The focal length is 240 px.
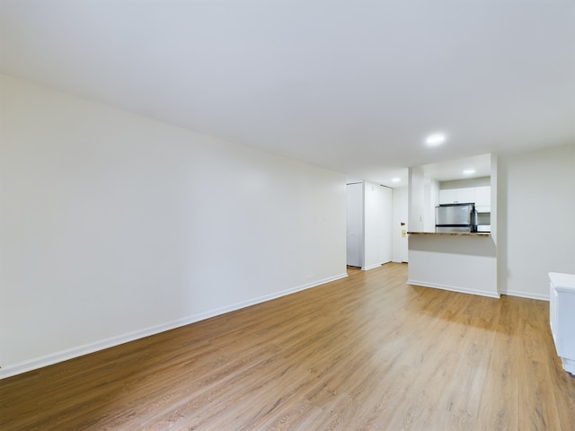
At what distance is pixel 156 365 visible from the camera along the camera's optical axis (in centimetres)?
217

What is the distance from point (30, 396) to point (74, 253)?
1.10 m

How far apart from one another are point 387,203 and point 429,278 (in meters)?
3.21

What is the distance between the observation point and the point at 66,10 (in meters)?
1.39

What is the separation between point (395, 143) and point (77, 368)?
443 centimetres

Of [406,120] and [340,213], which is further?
[340,213]

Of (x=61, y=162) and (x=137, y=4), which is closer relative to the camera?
(x=137, y=4)

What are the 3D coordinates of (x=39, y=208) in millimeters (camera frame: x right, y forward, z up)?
(-2183, 2129, 59)

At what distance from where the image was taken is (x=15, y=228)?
6.63 feet

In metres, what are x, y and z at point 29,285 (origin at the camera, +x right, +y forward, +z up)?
(-2.21, 2.07, -0.60)

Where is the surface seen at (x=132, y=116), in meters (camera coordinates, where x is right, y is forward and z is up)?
(-1.71, 2.68, 1.10)

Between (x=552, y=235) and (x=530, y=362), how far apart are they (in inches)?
115

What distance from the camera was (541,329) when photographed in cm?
287

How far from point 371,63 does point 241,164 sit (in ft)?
7.63

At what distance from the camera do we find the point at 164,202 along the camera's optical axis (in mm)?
2891

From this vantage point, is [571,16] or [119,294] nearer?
[571,16]

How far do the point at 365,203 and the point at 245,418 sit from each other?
5.72m

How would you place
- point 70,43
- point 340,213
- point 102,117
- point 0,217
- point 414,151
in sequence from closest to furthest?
1. point 70,43
2. point 0,217
3. point 102,117
4. point 414,151
5. point 340,213

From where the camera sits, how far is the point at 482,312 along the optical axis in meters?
3.41

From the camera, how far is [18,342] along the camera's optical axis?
6.63ft

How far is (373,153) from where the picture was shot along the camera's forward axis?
13.4 ft

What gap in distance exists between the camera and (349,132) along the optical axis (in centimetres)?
318

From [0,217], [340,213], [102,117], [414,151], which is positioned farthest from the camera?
[340,213]
